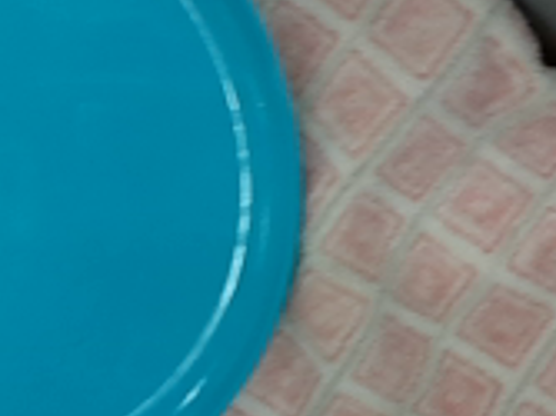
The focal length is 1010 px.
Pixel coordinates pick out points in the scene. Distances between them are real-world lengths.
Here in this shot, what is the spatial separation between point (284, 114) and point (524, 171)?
60 millimetres

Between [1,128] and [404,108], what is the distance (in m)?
0.091

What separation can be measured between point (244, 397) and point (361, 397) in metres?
0.029

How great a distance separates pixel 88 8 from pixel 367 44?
6.3cm

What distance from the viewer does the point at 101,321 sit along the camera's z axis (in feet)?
0.790

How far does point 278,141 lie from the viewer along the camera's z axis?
230 millimetres

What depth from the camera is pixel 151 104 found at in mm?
232

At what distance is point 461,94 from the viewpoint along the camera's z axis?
22.9cm

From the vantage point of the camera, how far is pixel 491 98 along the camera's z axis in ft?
0.760

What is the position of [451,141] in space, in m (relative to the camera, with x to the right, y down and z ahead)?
(0.040, -0.015, 0.236)

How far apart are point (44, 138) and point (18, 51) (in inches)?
0.79

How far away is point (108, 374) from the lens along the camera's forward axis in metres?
0.243

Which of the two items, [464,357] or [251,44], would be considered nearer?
[251,44]

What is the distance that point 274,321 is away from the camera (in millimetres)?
238

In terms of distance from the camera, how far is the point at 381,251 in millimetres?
240

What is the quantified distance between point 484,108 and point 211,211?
0.066 metres

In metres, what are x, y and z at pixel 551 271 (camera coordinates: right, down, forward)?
(0.064, 0.015, 0.240)

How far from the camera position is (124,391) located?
24.3 centimetres

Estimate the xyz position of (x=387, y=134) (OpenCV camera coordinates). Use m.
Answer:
(0.024, -0.016, 0.228)
